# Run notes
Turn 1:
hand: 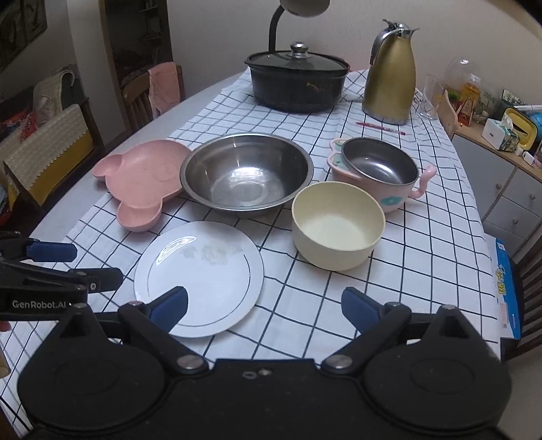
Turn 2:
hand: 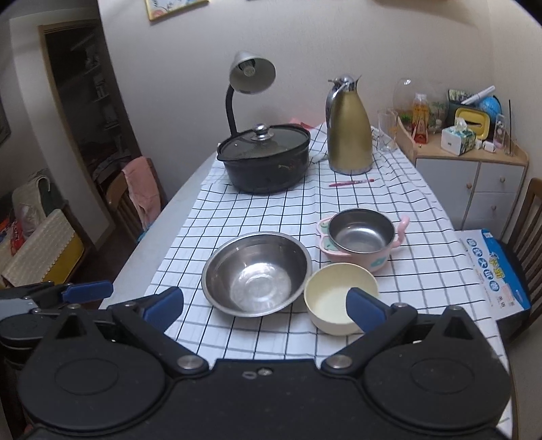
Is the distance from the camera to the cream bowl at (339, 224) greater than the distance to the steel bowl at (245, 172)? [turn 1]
no
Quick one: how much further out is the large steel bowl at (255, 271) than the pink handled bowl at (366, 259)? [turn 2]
It's 97 millimeters farther away.
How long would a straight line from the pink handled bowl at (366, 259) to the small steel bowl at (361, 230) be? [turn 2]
It comes to 96 millimeters.
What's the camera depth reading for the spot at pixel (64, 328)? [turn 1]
Roughly 60 millimeters.
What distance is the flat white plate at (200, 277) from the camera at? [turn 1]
Around 282 millimeters.
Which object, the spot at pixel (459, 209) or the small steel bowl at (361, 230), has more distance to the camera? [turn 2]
The spot at pixel (459, 209), it's more distant.
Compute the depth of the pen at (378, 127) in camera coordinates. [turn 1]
The camera is 535 millimeters from the pen at (378, 127).
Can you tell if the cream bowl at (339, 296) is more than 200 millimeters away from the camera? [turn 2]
yes
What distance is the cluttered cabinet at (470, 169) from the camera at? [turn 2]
Depth: 656 millimeters.
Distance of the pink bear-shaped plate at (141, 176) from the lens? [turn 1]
Depth: 404 millimeters.
